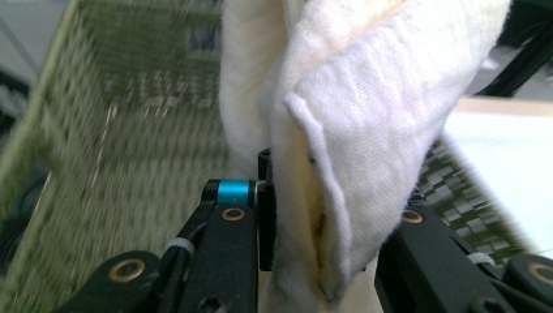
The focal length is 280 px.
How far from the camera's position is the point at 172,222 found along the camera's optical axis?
24.0 centimetres

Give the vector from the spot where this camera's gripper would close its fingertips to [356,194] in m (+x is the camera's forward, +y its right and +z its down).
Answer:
(-0.052, 0.008, 0.001)

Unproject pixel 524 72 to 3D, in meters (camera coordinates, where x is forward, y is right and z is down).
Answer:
(1.230, 1.086, -0.369)

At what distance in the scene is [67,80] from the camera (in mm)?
188

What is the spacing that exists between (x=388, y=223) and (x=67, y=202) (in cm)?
21.1

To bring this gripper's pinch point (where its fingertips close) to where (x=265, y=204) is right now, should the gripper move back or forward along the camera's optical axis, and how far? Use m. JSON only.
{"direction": "back", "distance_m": 0.027}

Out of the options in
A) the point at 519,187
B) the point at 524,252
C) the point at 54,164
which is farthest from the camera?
the point at 519,187

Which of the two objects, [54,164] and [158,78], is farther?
[158,78]

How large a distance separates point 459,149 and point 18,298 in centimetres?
47.9

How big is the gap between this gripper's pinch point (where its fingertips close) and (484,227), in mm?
131

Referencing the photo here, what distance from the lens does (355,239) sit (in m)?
0.065

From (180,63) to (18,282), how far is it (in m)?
0.219

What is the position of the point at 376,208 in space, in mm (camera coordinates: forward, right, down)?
(63, 22, 11)

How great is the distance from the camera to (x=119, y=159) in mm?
268

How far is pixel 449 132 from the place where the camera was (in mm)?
428

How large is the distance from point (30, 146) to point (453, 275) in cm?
18.0

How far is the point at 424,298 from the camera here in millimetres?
54

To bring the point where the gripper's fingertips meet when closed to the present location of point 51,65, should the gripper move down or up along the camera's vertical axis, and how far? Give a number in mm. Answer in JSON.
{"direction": "up", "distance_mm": 62}

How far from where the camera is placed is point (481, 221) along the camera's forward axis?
0.554 ft

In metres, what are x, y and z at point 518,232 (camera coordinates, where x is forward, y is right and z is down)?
(0.155, 0.133, 0.042)

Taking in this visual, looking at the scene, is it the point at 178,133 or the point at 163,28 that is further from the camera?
the point at 178,133

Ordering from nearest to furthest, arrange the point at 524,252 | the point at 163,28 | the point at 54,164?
1. the point at 524,252
2. the point at 54,164
3. the point at 163,28

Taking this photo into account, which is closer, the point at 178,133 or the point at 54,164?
the point at 54,164

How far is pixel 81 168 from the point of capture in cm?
22.1

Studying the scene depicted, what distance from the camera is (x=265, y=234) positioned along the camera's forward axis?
88 mm

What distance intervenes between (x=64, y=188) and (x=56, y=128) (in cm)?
4.2

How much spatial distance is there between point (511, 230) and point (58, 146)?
27.0cm
